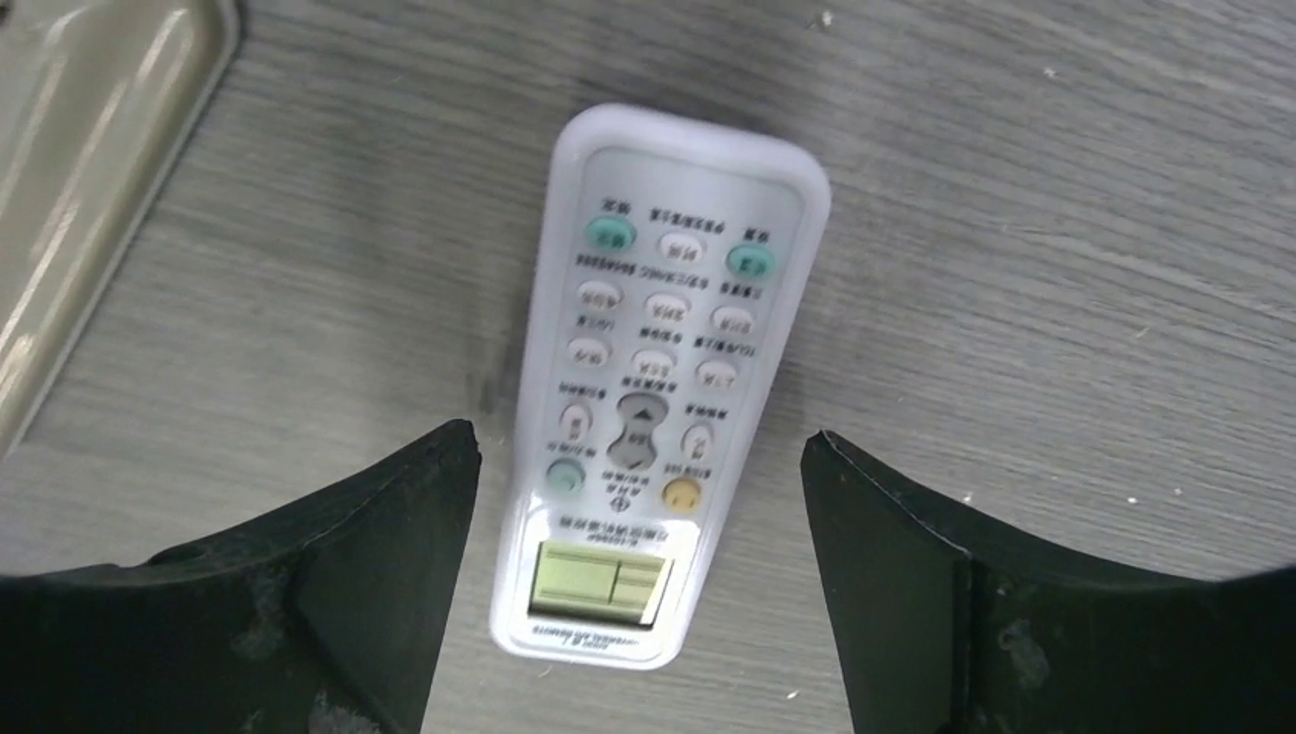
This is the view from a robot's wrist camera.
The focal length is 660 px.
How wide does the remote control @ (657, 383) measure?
The remote control @ (657, 383): about 4.8 centimeters.
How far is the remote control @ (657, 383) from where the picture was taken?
Close to 12.8 centimeters.
